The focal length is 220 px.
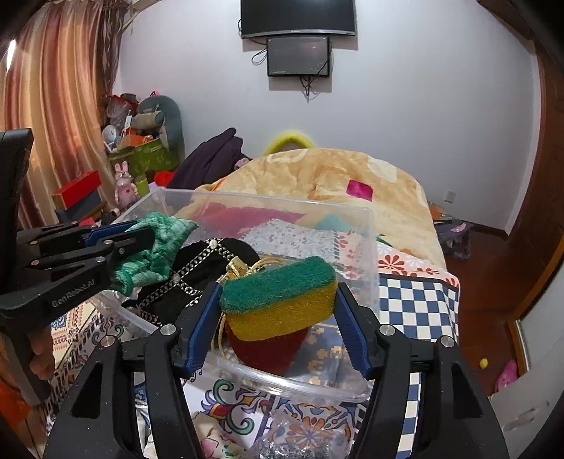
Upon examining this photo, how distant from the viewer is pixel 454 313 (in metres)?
0.178

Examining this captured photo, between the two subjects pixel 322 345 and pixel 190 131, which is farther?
pixel 190 131

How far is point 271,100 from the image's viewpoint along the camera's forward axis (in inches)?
50.67

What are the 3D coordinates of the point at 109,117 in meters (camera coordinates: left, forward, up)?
(1.487, 1.308, 1.042)

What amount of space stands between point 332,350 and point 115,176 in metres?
1.167

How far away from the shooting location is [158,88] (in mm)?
1342

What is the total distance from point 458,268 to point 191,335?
1.544 meters

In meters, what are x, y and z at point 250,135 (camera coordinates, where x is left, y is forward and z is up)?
(0.185, 1.475, 0.720)

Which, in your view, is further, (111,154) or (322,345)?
(111,154)

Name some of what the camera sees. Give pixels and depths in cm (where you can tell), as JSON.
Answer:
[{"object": "green-yellow sponge", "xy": [278, 300], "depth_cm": 10.2}, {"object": "clear plastic bin", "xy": [366, 247]}]

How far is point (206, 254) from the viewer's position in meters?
0.199

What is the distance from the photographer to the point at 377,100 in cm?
109.8

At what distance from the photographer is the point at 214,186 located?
0.733 meters

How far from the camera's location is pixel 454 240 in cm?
106.0

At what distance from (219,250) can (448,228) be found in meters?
1.389

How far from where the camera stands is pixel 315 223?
0.698 ft

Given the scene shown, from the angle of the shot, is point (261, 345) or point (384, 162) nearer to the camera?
point (261, 345)

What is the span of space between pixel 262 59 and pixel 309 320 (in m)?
1.581
